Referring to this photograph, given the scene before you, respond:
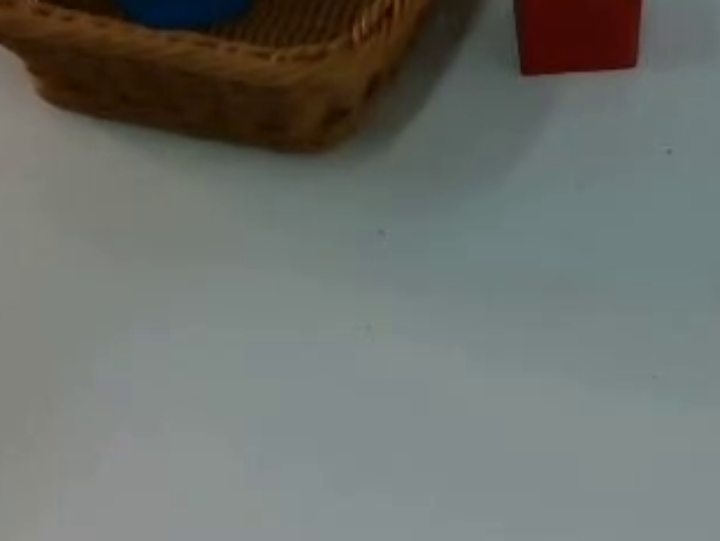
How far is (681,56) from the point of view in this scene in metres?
0.59

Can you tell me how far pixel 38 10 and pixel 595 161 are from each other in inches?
8.67

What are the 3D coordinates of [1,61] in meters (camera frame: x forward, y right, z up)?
(0.627, -0.155, 0.090)

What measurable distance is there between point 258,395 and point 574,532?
0.395ft

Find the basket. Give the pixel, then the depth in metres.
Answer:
(177, 94), 0.554 metres

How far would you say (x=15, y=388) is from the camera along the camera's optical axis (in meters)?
0.50

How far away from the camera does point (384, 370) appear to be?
1.624 feet

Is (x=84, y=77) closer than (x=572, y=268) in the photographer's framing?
No

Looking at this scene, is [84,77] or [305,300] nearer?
[305,300]

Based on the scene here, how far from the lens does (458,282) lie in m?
0.52

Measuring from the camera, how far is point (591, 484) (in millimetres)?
455

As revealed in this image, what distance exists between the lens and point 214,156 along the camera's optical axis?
57.6cm

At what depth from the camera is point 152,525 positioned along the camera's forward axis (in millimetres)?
459

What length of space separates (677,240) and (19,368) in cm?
24.4

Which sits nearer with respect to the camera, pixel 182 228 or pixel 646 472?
pixel 646 472

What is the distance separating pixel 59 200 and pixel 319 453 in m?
0.17

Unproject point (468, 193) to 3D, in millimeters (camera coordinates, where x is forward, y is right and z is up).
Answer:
(550, 42, 30)

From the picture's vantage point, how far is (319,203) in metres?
0.55
